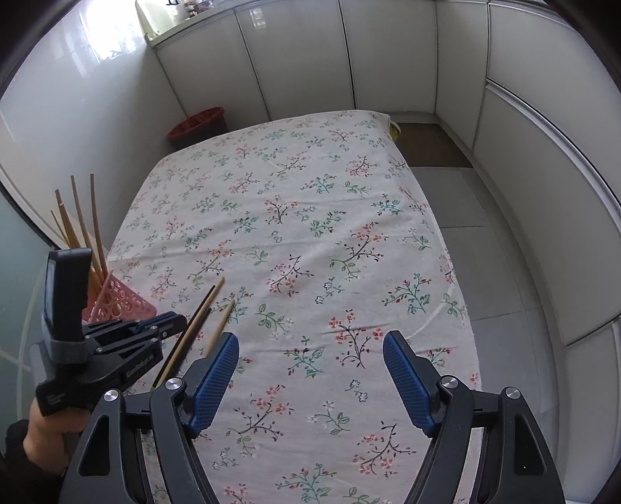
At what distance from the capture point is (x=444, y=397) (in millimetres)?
67

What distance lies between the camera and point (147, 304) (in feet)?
0.892

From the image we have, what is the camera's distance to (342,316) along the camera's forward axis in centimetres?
23.7

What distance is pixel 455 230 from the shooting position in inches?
24.50

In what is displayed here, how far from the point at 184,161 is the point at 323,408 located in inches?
23.40

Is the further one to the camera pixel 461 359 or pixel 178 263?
pixel 178 263

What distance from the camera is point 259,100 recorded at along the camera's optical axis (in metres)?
0.853

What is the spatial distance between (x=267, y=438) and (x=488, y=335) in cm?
55.7

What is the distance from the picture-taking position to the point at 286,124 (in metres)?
0.469

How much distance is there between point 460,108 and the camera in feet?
2.069

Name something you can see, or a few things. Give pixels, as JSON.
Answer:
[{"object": "red waste bin", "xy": [198, 123]}]

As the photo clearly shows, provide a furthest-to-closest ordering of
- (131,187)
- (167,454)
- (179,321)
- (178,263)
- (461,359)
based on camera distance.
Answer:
(131,187)
(178,263)
(179,321)
(461,359)
(167,454)

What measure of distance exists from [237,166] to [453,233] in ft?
2.002

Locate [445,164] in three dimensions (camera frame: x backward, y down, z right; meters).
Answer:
(-0.771, -0.429, 0.529)

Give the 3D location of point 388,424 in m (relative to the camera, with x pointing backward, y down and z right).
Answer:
(-0.174, 0.135, 0.068)

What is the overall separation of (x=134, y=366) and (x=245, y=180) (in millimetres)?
348

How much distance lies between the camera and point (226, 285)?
286 mm

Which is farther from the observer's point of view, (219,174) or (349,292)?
(219,174)
